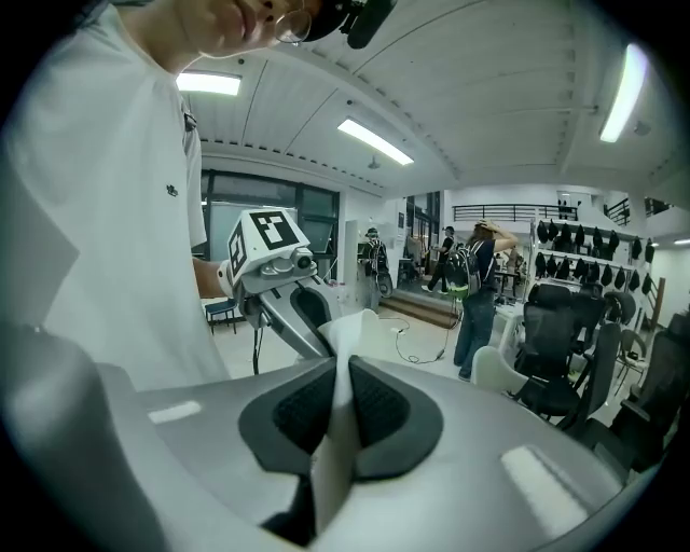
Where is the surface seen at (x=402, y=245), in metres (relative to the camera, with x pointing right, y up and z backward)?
(1.797, 0.986, -4.850)

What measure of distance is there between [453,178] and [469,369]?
10.390ft

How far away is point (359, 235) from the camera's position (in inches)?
128.54

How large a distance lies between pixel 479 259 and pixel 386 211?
338.3 cm

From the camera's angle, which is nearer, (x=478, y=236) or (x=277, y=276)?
(x=277, y=276)

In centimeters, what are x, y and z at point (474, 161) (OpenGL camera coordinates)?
(218.8, 194.9, -196.3)

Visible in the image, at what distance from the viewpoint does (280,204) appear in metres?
3.010

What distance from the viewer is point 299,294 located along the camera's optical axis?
20.8cm

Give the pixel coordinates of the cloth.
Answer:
(340, 415)

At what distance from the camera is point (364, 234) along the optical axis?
10.979 ft

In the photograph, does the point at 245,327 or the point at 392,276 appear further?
the point at 392,276

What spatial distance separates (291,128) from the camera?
174.9cm

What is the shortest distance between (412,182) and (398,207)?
1.333m

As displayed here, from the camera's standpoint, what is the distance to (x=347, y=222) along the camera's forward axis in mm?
3447

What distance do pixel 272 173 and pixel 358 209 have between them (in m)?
2.016

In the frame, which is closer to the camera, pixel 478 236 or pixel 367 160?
pixel 478 236

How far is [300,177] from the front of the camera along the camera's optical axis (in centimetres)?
291.5

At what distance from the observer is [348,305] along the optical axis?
3613 millimetres
